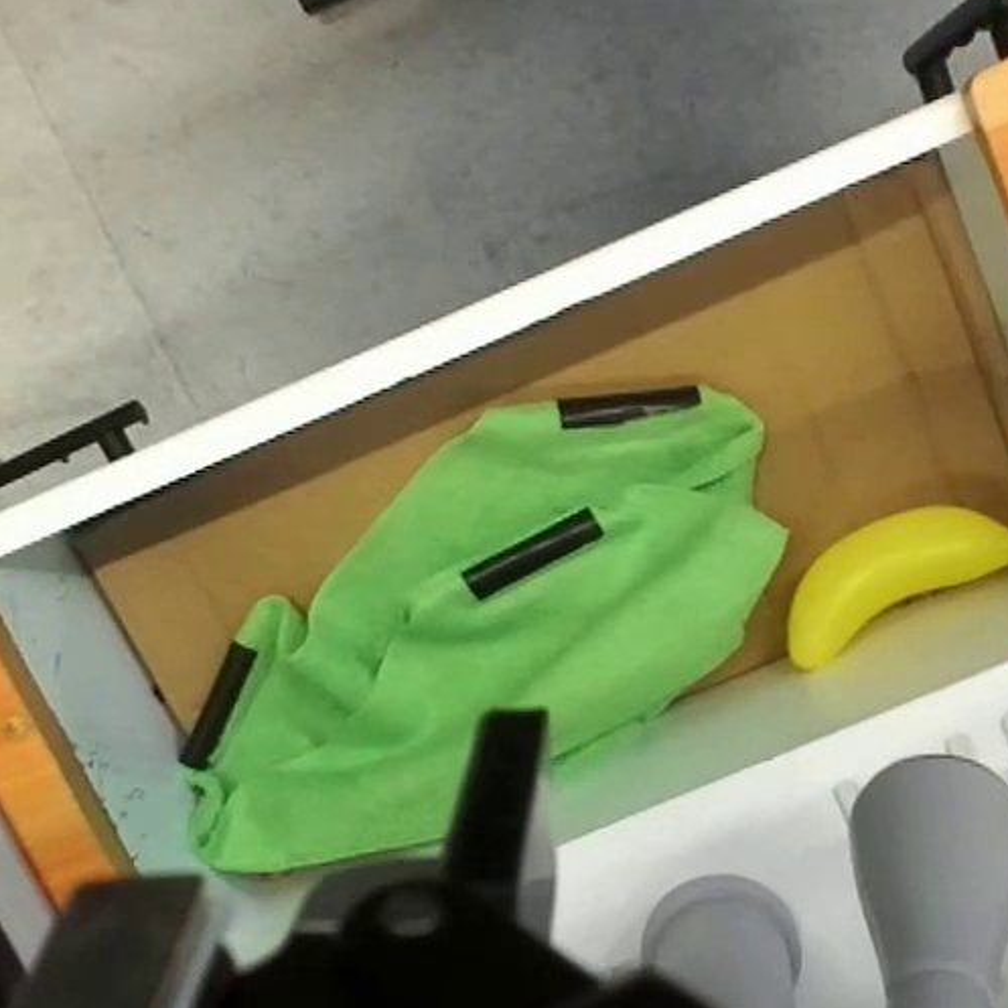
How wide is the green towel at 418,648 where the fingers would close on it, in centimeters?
Maybe 10.8 centimeters.
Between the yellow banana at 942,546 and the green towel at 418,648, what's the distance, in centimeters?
Best guess: 18.6 centimeters.
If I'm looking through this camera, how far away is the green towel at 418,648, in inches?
The green towel at 418,648 sits about 20.6 inches away.
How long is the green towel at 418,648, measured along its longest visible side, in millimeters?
It comes to about 248 millimeters.
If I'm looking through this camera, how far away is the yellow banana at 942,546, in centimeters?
Roughly 51.1 centimeters.
